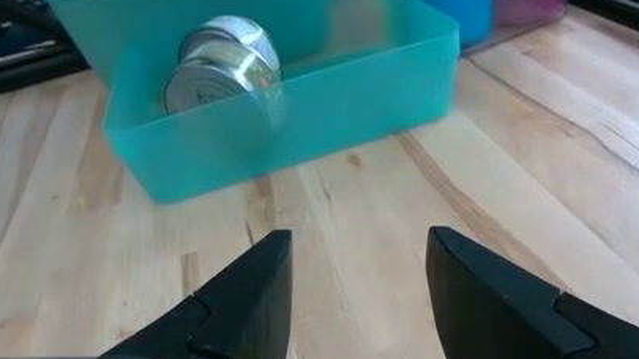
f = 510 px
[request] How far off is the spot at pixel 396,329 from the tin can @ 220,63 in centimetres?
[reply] roughly 21.2 cm
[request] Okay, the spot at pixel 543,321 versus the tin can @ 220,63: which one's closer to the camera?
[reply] the spot at pixel 543,321
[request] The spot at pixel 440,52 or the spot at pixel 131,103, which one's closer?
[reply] the spot at pixel 440,52
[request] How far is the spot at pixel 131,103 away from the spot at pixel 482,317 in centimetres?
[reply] roughly 38.0 cm
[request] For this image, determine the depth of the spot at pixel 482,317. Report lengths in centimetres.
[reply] roughly 7.8 cm
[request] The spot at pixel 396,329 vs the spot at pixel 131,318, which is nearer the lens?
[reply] the spot at pixel 396,329
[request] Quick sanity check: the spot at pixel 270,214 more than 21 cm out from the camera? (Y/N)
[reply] Y
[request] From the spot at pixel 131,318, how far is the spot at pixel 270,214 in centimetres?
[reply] roughly 10.4 cm
